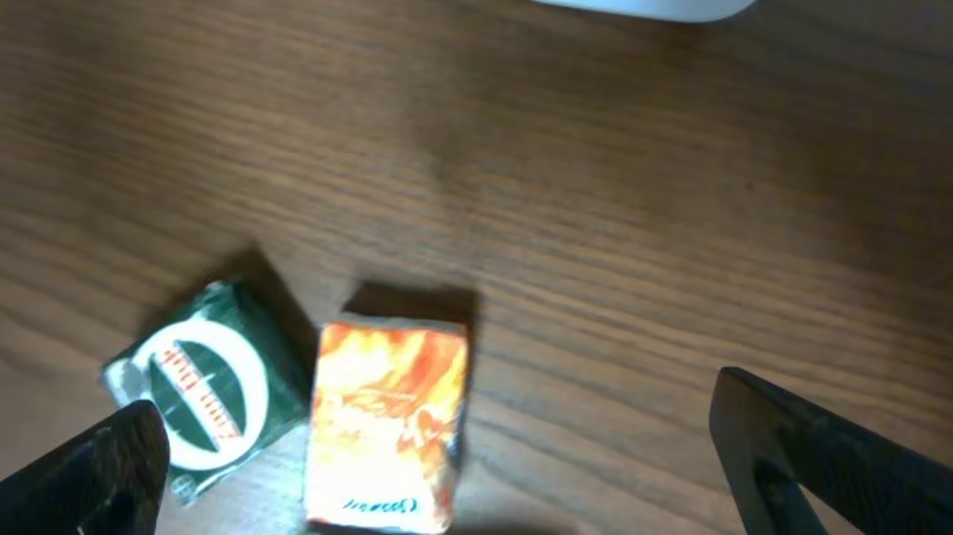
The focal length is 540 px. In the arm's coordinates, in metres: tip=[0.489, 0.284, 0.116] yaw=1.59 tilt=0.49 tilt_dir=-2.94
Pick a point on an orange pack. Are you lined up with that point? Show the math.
Orange pack: at (390, 362)
Where the gripper would land: (448, 350)
Offset right in the picture ≈ -0.020 m
Offset up in the picture ≈ -0.004 m
Picture right, in the arm's axes = (cos(yaw), sin(yaw)) = (cos(1.59), sin(1.59)) = (-0.019, 1.000)
Picture up, in the arm's axes = (-sin(yaw), cos(yaw)) = (-1.000, -0.019)
Move = offset right × picture right + offset up × picture up = -0.020 × (-0.019, 1.000) + (-0.004) × (-1.000, -0.019) = (0.004, -0.020) m
New position = tip + move = (0.489, 0.284) + (0.004, -0.020) = (0.493, 0.264) m
Length of the move = √(0.004² + (-0.020)²) = 0.02040 m
Lined up (within 0.02 m)? 0.02040 ≥ 0.02, so no
